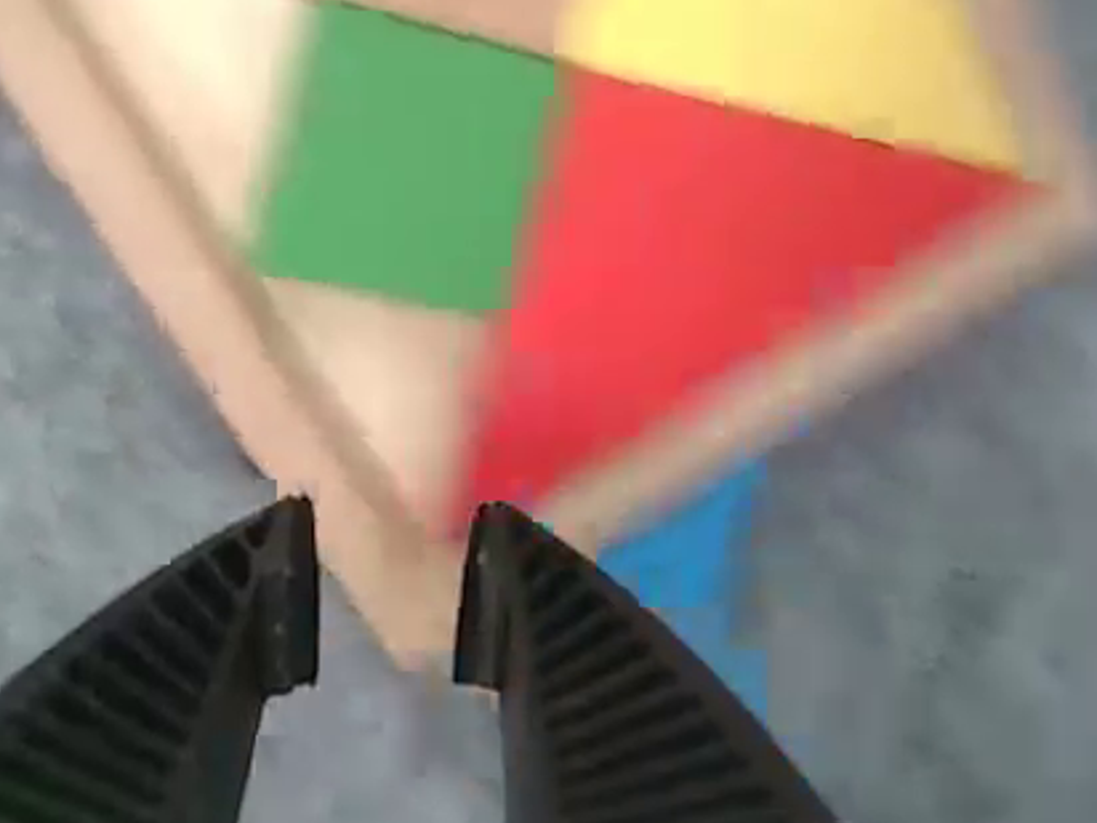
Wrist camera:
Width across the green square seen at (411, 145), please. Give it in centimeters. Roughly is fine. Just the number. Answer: 3
